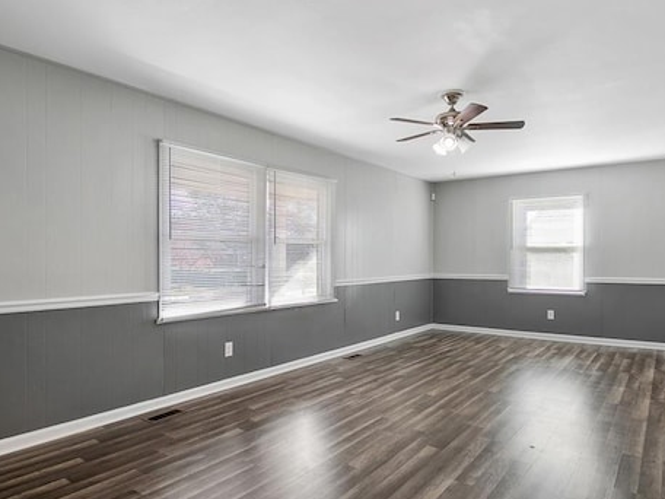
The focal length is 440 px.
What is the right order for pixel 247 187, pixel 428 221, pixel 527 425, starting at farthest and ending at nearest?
pixel 428 221
pixel 247 187
pixel 527 425

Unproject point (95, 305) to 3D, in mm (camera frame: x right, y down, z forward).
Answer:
(-1704, 412, 3376)

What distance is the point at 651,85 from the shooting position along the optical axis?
3150 mm

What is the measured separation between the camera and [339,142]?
5.07 m

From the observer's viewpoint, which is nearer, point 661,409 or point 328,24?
point 328,24

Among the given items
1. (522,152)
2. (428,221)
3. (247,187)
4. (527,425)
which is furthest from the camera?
(428,221)

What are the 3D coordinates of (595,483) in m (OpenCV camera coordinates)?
(1.43, 1.27, 2.24)

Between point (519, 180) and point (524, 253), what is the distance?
1.13 metres

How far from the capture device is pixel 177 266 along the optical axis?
3.87 meters

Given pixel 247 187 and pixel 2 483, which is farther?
pixel 247 187

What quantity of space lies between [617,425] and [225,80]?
12.6 ft

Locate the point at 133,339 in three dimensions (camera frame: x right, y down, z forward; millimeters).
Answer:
(-1531, 701, 3581)

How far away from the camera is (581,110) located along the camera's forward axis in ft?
12.2

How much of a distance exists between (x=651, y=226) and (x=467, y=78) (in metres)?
4.22

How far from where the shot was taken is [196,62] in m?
3.09

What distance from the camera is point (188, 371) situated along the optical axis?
391 cm

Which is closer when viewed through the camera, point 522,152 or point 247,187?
point 247,187

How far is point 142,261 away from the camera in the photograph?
366cm

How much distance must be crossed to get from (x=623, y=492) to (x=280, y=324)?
10.9ft

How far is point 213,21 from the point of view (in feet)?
8.39

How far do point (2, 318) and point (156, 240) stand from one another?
3.73 ft

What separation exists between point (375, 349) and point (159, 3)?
458 cm

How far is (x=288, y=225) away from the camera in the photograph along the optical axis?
4.85 meters
